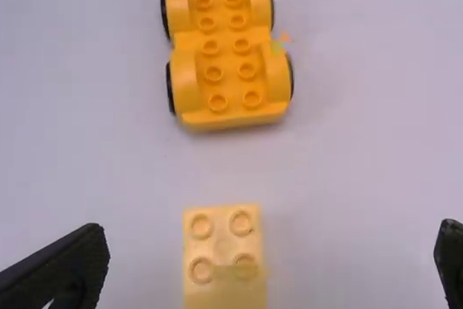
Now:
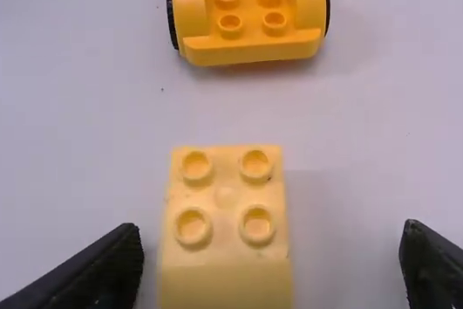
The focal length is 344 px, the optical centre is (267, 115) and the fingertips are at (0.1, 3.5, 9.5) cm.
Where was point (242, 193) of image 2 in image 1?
[233, 244]
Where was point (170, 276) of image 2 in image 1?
[188, 301]
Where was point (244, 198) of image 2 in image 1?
[235, 247]
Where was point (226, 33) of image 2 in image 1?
[215, 111]
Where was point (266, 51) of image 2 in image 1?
[246, 120]
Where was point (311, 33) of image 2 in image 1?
[280, 106]
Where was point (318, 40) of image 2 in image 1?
[286, 109]
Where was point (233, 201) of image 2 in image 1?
[227, 249]
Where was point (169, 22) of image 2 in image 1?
[168, 96]
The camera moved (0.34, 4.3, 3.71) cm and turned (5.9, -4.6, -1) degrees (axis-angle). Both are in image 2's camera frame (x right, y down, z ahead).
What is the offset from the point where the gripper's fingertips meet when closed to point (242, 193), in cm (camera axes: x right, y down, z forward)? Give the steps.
Same point in image 1: (233, 244)
Lens distortion: small
Corrected for the turn = (233, 244) rotated by (-5.9, 4.6, 1) degrees = (257, 285)
Shift in y = 285 - 193 = 92 px
Pixels from centre = 285 - 115 = 170 px
Depth = (focal length · move down - pixels from centre · move ahead) / shift = (344 · 4.3 - 170 · 3.71) / 92 = (1479.2 - 630.7) / 92 = 848.5 / 92 = 9.2 cm
Right of the camera = (x - centre x) · depth / focal length = (242 - 267) · 9.2 / 344 = -0.7 cm
Down from the camera = (y - centre y) · depth / focal length = (193 - 115) · 9.2 / 344 = 2.1 cm
From the fingertips = (right, down, depth) - fingertips = (-0.7, 2.1, 9.2) - (0.1, 3.5, 9.5) = (-0.8, -1.4, -0.3) cm
Between the fingers? maybe
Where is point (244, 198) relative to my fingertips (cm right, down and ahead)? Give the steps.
Same point in image 1: (235, 247)
Lens distortion: small
Corrected for the turn = (235, 247) rotated by (-5.9, 4.6, 1) degrees = (259, 288)
Shift in y = 288 - 198 = 90 px
Pixels from centre = 288 - 115 = 173 px
Depth = (focal length · move down - pixels from centre · move ahead) / shift = (344 · 4.3 - 173 · 3.71) / 90 = (1479.2 - 641.83) / 90 = 837.37 / 90 = 9.3 cm
Right of the camera = (x - centre x) · depth / focal length = (244 - 267) · 9.3 / 344 = -0.6 cm
Down from the camera = (y - centre y) · depth / focal length = (198 - 115) · 9.3 / 344 = 2.2 cm
From the fingertips = (right, down, depth) - fingertips = (-0.6, 2.2, 9.3) - (0.1, 3.5, 9.5) = (-0.7, -1.3, -0.2) cm
Between the fingers? maybe
